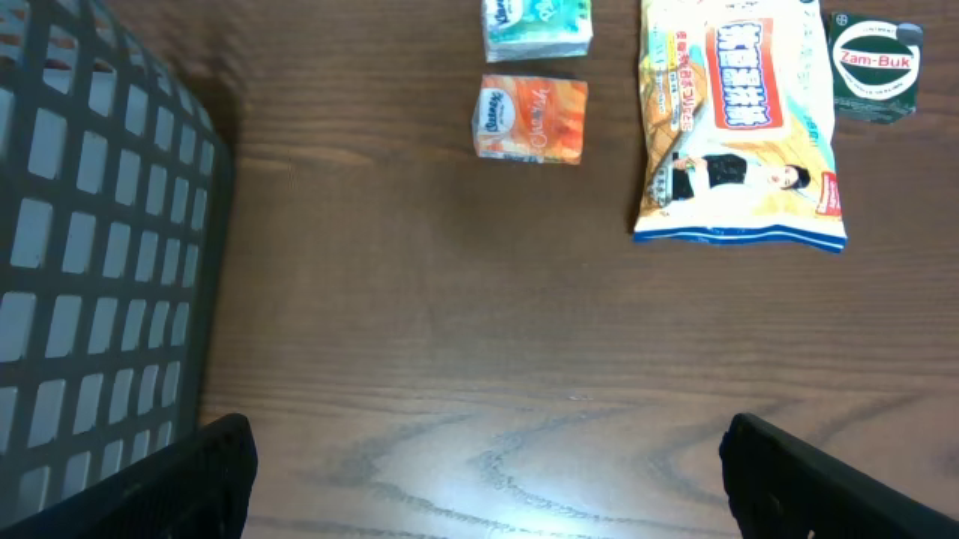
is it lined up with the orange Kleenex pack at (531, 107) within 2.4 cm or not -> Nope.
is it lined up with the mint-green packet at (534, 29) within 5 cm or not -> Nope.
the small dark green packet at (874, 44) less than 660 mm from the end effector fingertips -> Yep.
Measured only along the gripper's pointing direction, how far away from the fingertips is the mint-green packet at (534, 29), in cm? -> 29.7 cm.
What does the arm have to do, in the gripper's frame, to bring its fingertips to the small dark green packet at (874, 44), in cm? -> It's 26.1 cm to the right, 6.6 cm up and 28.6 cm forward.
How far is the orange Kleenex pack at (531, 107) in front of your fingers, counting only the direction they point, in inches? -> 10.6 in ahead.
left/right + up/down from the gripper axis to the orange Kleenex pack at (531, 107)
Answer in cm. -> The alignment correction needed for the orange Kleenex pack at (531, 107) in the end effector's frame is 3.2 cm to the right and 2.7 cm up.
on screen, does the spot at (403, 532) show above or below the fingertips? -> In the image, the spot at (403, 532) is below the fingertips.
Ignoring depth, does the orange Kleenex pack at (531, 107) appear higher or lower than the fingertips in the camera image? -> The orange Kleenex pack at (531, 107) is higher in the camera image.
